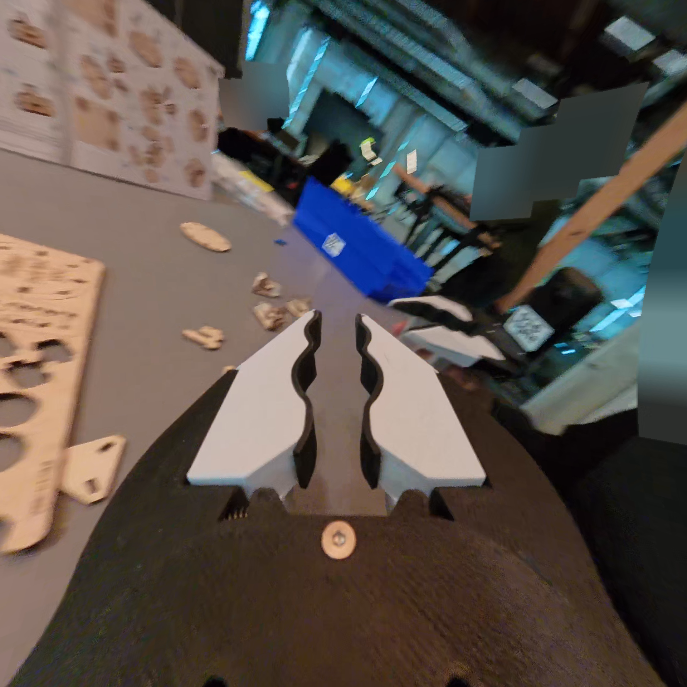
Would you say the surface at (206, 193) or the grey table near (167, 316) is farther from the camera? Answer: the surface at (206, 193)
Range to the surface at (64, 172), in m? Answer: 0.274 m
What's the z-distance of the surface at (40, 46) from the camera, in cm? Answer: 24.1 cm
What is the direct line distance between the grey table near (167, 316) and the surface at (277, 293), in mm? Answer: 138 mm
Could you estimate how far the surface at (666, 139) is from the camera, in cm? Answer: 204.9 cm
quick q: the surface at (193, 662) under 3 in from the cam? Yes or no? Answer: yes
